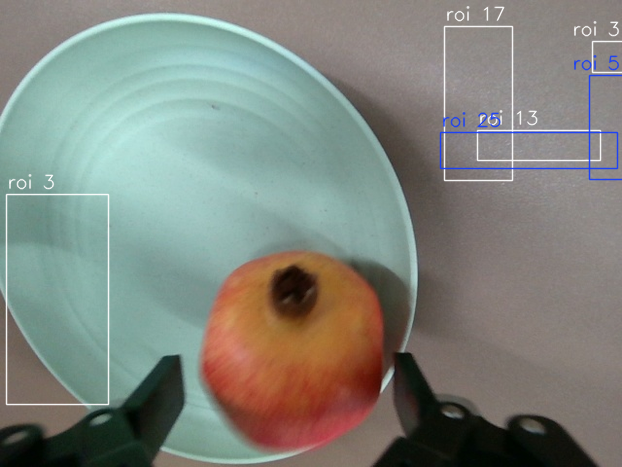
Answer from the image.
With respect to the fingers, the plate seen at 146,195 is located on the left.
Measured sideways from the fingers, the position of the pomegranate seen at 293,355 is 0.3 centimetres to the right.
